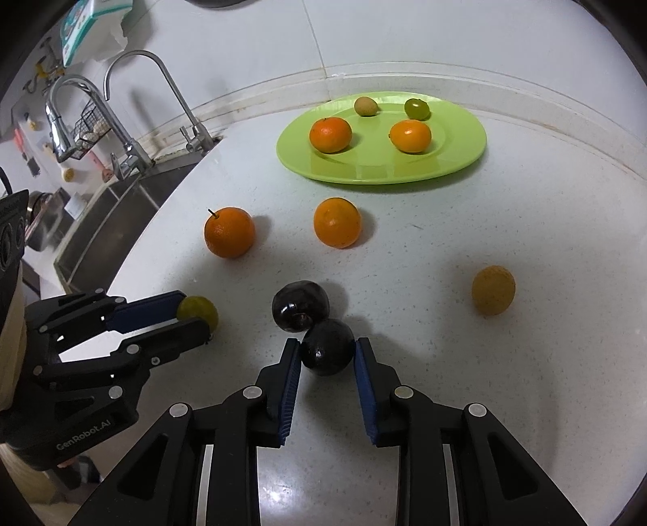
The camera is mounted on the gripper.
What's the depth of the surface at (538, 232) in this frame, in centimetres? The surface at (538, 232) sits about 13.3 cm away.
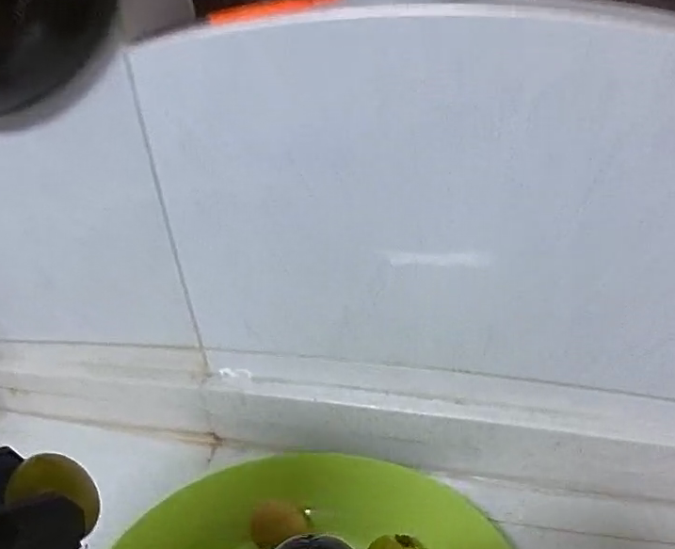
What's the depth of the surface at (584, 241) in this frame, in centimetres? The surface at (584, 241) sits about 24.7 cm away.
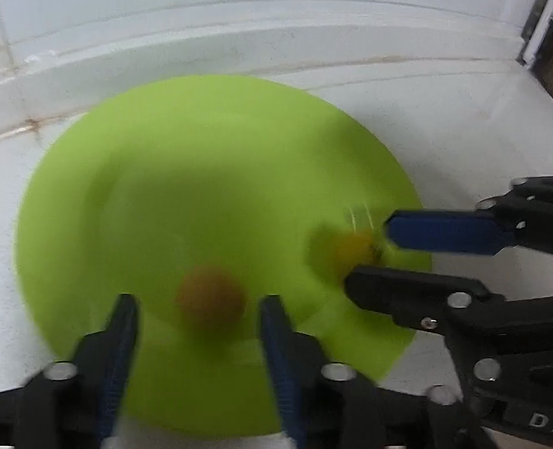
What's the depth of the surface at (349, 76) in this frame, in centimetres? The surface at (349, 76) sits about 30.6 cm away.
